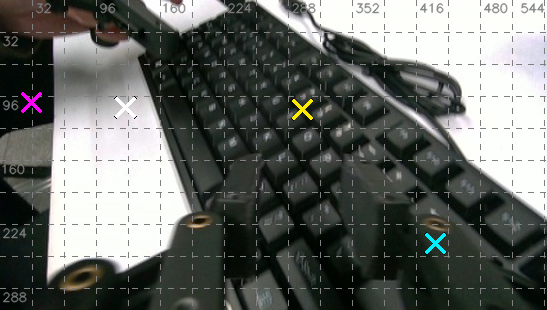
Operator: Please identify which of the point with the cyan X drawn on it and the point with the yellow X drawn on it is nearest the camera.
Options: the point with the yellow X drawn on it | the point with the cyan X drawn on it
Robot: the point with the cyan X drawn on it
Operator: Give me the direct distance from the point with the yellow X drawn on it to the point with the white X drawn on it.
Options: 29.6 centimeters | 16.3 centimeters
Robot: 16.3 centimeters
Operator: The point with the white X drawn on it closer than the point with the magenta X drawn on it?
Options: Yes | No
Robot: Yes
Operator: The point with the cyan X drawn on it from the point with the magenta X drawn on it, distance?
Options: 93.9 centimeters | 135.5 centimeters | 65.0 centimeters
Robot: 135.5 centimeters
